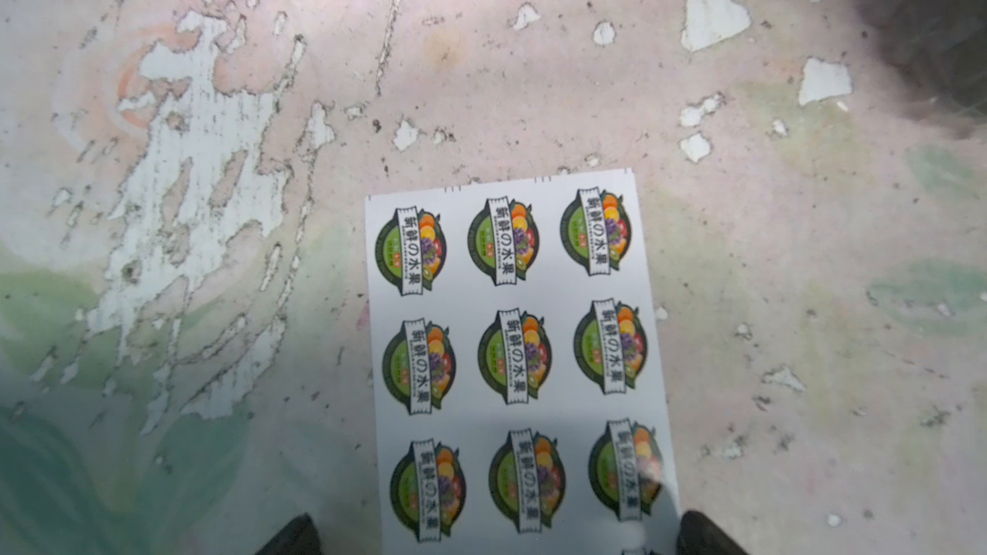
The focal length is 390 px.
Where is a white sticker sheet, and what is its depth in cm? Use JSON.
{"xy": [530, 511], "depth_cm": 9.6}
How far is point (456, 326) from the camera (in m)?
0.10
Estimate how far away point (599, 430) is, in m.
0.10
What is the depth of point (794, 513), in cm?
9.6
